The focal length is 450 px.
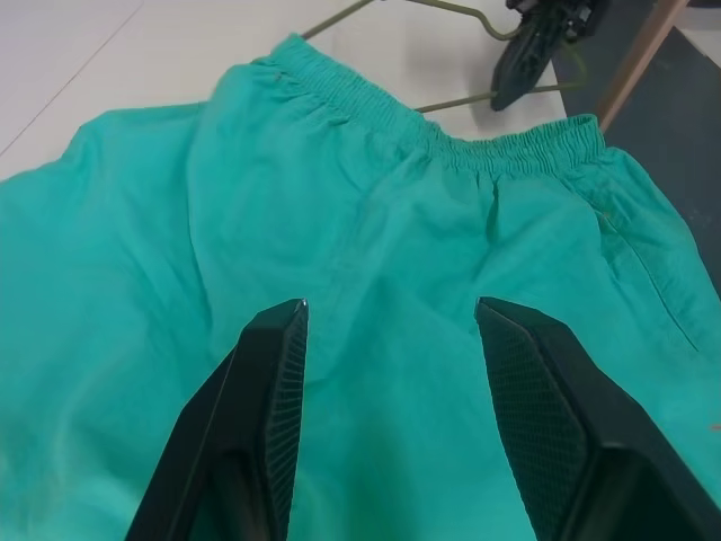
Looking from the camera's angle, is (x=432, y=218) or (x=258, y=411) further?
(x=432, y=218)

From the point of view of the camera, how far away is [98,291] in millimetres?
201

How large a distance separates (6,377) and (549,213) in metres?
0.263

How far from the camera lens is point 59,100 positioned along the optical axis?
286 millimetres

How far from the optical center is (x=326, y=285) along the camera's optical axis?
7.98 inches

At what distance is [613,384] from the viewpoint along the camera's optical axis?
66mm

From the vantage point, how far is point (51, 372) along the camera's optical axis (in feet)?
0.580

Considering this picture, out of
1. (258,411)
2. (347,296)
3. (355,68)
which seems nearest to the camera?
(258,411)

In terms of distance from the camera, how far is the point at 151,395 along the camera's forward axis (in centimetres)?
17.4

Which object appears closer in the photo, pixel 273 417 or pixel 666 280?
pixel 273 417

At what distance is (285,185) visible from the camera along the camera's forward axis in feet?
0.760

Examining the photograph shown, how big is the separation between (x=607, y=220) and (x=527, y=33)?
0.145 m

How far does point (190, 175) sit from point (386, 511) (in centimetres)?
18.7

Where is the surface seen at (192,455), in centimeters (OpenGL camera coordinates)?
(-2.3, -2.5, -6.1)

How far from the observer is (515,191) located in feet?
0.815

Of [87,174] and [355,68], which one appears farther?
[355,68]

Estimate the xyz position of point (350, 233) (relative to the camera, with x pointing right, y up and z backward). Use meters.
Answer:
(-0.005, 0.019, -0.218)

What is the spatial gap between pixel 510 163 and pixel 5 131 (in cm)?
30.5

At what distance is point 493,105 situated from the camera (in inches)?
12.52

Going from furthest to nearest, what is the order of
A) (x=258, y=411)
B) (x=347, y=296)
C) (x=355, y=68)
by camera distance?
(x=355, y=68), (x=347, y=296), (x=258, y=411)

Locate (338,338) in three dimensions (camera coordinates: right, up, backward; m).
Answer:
(-0.010, -0.028, -0.191)

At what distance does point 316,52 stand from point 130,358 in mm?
206

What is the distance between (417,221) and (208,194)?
0.107 metres
